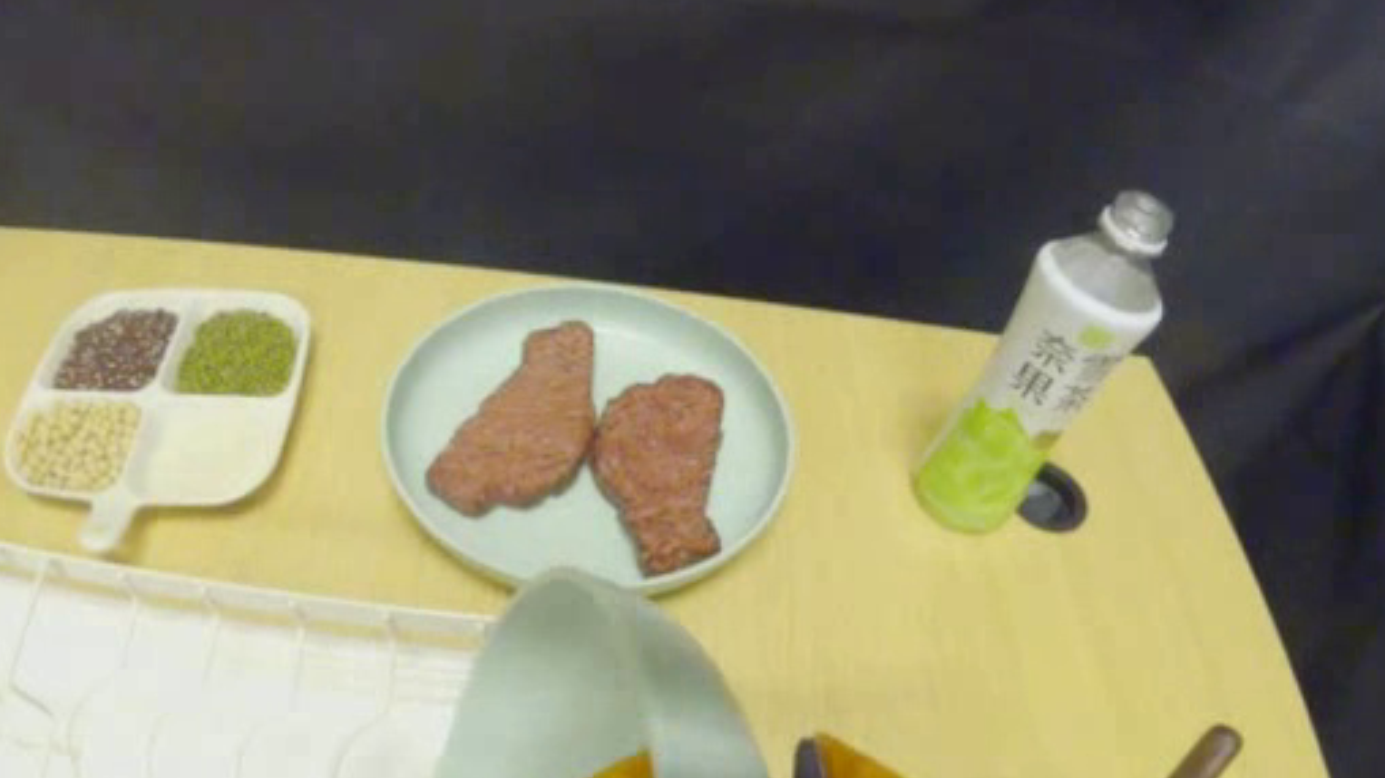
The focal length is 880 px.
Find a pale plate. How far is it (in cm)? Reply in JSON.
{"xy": [657, 341], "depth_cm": 51.1}
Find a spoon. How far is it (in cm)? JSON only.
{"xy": [1214, 749], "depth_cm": 21.9}
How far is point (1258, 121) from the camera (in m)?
0.592
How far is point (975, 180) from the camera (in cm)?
63.6
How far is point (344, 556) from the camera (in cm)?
37.0
